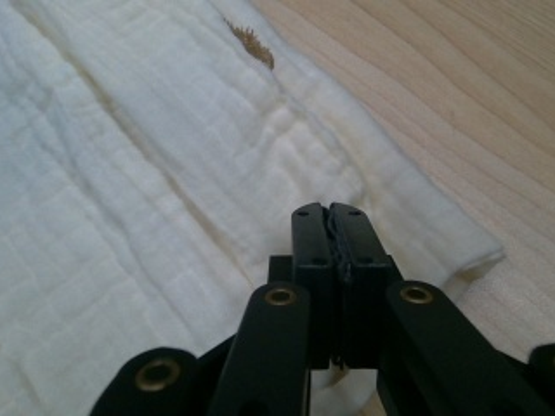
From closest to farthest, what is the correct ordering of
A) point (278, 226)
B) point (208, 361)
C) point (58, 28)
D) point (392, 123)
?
point (208, 361) → point (278, 226) → point (392, 123) → point (58, 28)

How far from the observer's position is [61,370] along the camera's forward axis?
113mm

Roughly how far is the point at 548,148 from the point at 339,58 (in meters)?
0.080

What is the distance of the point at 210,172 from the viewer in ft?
0.375

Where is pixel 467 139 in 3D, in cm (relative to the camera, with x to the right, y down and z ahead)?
(6.5, -2.4, 12.7)

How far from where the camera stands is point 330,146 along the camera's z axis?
0.365 feet

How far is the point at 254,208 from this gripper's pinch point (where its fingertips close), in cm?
2.2

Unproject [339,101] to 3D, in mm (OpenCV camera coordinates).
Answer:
(22, -38, 135)

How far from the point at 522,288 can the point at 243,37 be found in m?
0.127

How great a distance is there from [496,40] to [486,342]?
0.131 metres

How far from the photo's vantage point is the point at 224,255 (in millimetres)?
101

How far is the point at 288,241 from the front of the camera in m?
0.101

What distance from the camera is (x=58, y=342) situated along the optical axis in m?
0.116

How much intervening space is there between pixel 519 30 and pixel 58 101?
17.3 cm

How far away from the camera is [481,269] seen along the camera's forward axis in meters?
0.111

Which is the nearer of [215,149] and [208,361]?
[208,361]

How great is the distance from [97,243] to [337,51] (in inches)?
4.28

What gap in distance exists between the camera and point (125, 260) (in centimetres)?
10.2

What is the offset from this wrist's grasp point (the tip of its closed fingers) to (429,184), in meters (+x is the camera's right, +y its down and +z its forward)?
(0.032, -0.014, 0.001)

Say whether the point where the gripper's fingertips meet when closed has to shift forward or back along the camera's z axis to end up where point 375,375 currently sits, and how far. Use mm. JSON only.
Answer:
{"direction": "back", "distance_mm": 28}

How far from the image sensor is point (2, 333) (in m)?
0.119

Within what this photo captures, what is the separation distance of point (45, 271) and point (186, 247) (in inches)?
2.20

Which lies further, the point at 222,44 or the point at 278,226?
the point at 222,44

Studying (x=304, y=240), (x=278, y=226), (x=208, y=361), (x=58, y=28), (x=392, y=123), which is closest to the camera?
(x=208, y=361)

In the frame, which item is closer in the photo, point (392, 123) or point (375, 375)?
point (375, 375)

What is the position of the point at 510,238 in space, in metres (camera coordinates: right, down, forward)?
(0.072, 0.009, 0.113)

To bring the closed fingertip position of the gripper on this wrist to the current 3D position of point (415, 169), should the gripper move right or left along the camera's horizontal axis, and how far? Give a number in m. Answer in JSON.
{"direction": "right", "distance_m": 0.030}
